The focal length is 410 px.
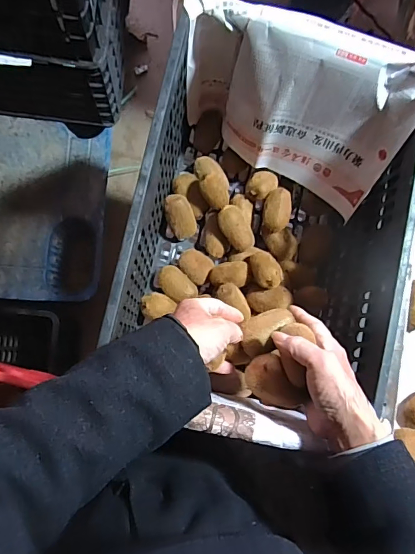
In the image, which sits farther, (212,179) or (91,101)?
(91,101)

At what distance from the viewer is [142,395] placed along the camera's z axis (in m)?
0.347

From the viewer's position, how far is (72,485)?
0.307m

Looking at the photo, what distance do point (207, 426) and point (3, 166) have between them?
3.697 ft

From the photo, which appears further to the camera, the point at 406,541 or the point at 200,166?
the point at 200,166

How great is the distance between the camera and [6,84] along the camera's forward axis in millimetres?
1184

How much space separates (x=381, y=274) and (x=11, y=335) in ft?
3.736

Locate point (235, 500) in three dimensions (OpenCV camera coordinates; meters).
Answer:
(0.032, 0.256, 0.449)

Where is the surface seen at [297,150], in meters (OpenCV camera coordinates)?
(0.144, -0.201, 0.660)

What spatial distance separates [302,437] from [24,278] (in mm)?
978

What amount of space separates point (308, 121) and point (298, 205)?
169 millimetres

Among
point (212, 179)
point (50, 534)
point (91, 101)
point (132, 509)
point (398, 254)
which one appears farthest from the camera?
point (91, 101)

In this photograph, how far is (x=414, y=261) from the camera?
565 millimetres

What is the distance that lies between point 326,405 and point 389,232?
10.35 inches

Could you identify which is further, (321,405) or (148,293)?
(148,293)

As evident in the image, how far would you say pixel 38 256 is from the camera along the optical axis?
118.5 cm

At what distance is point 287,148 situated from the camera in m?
0.662

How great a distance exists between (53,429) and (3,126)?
121.9 centimetres

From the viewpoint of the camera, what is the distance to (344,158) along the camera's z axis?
636 millimetres

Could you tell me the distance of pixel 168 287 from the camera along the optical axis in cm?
67.3

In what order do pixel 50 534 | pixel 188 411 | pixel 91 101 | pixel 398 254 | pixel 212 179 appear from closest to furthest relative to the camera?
pixel 50 534 → pixel 188 411 → pixel 398 254 → pixel 212 179 → pixel 91 101

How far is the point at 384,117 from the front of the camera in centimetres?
57.8

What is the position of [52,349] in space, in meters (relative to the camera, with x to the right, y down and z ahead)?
(-0.383, 0.182, 1.010)
